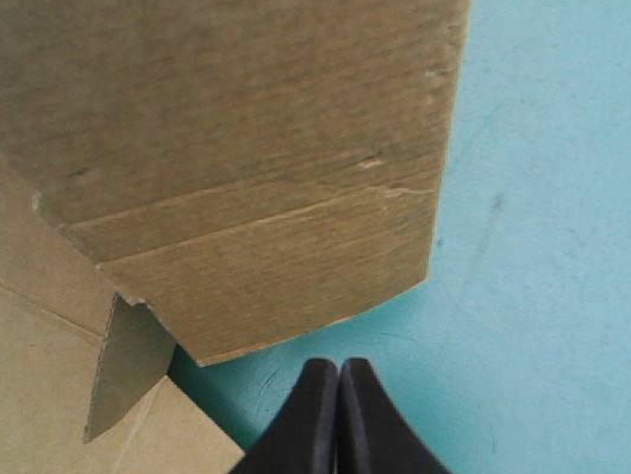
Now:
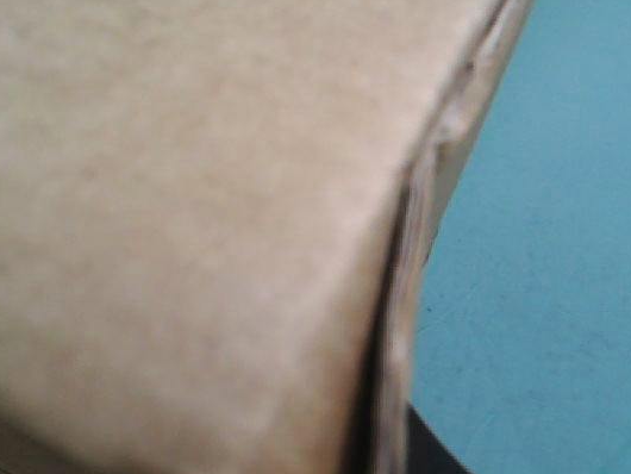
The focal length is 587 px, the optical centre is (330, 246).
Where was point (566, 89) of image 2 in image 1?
out of view
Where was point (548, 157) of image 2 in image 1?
out of view
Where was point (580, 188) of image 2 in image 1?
out of view
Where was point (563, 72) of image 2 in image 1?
out of view
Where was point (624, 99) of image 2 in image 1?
out of view
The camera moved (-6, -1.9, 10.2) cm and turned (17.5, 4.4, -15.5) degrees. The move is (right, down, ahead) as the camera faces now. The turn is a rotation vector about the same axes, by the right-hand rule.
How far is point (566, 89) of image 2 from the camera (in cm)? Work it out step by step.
Match in image 1: out of view, so can't triangulate
Estimated depth ≈ 32.1 cm
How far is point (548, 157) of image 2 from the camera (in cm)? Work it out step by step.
Match in image 1: out of view, so can't triangulate
Estimated depth ≈ 29.6 cm
